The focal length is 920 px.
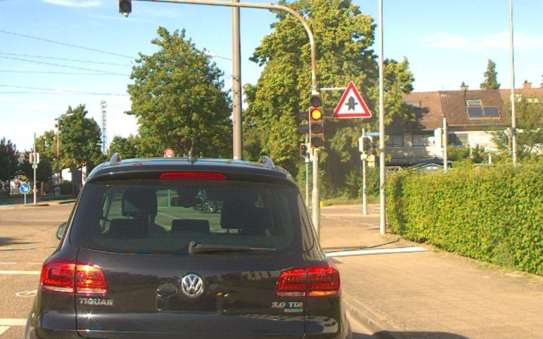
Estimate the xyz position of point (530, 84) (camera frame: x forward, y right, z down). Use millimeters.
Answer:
(78337, 21506, -6758)

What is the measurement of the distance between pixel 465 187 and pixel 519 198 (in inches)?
112

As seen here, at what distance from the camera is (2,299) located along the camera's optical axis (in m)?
11.8

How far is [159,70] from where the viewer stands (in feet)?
223

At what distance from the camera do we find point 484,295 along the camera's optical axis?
11.6 meters

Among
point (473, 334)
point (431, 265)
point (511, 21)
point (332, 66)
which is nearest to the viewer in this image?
point (473, 334)

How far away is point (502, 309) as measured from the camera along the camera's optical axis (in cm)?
1046

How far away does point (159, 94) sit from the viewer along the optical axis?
220ft

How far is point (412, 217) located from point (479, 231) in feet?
15.7

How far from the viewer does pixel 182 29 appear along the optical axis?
6837 centimetres

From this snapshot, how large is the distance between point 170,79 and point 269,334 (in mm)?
63256

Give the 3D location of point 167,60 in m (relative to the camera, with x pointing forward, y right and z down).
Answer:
(69.15, -7.83, -7.91)

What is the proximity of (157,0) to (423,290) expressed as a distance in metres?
9.80

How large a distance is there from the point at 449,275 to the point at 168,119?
54.4 m

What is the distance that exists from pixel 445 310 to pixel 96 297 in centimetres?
660

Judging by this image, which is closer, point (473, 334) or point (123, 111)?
point (473, 334)

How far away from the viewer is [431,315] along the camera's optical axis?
1019cm

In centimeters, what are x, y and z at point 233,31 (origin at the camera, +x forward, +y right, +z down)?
(5177, -215, -740)

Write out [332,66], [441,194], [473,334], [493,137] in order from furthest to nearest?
[493,137] > [332,66] > [441,194] > [473,334]

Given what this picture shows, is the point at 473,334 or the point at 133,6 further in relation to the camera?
the point at 133,6

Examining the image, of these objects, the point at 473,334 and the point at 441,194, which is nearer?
the point at 473,334

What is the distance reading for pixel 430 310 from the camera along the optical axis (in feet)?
34.6

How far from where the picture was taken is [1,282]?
45.0ft
